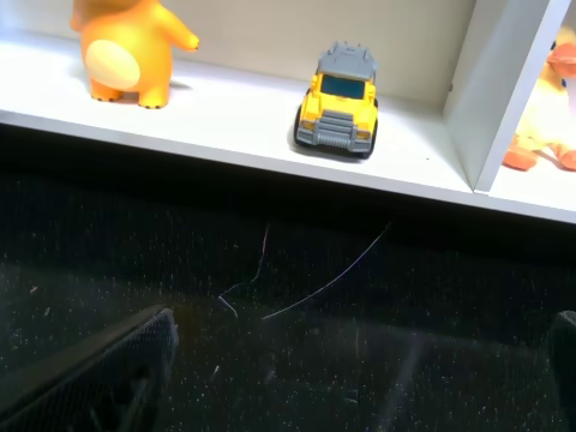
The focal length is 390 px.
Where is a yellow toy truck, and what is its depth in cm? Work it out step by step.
Pixel: (337, 115)
Endpoints: (307, 91), (377, 105)
Size in pixels = √((377 - 307)² + (105 - 91)²) = 71 px
Actual size ≈ 5.3 cm
Distance from the camera = focal length · actual size / size in pixels = 390 · 5.3 / 71 = 29.1 cm
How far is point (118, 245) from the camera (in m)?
0.323
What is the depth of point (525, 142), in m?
0.345
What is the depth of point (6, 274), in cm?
28.1
